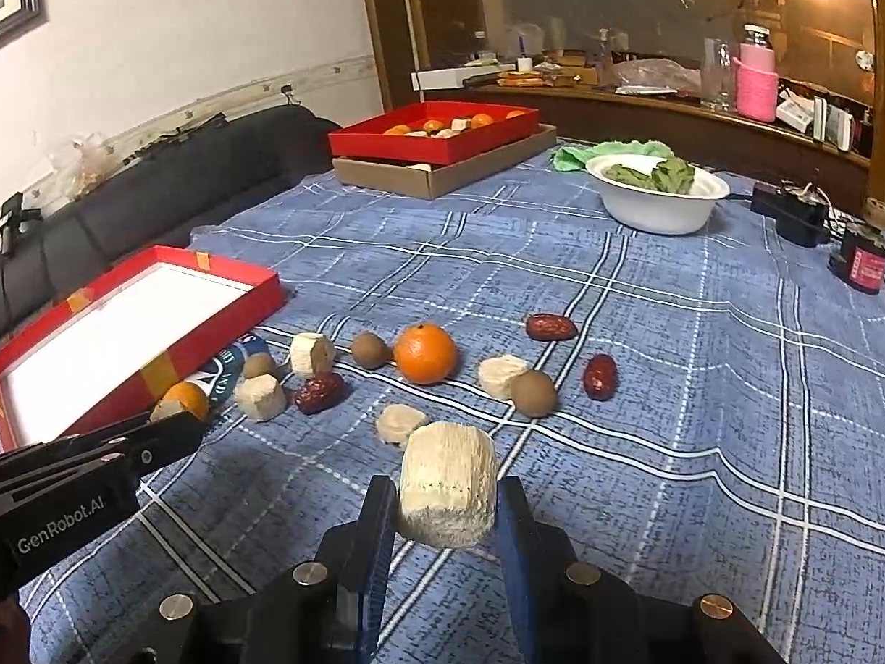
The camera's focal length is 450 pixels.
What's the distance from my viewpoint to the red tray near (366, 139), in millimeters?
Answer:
approximately 551 mm
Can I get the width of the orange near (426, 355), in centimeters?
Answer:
approximately 3 cm
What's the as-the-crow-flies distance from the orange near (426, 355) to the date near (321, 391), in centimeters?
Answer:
approximately 6 cm
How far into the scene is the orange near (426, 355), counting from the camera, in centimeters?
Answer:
approximately 24 cm
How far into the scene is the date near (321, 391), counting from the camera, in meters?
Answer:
approximately 0.24 m
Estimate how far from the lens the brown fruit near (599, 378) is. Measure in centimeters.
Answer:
approximately 22 cm
